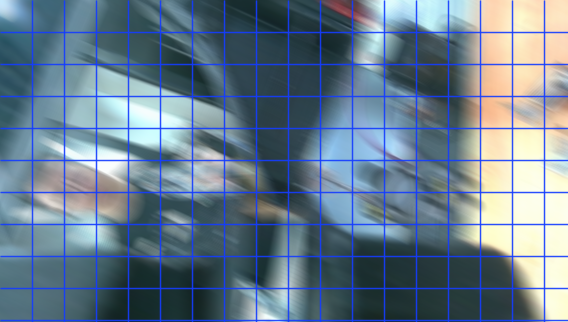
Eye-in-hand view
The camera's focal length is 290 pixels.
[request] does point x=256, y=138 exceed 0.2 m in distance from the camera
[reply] no
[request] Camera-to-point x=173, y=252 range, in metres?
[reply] around 0.067 m
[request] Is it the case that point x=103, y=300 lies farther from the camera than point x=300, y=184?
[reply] no
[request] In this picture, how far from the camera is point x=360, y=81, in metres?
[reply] around 0.774 m
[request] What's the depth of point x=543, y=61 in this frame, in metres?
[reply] around 0.369 m
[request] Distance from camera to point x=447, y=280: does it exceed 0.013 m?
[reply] yes
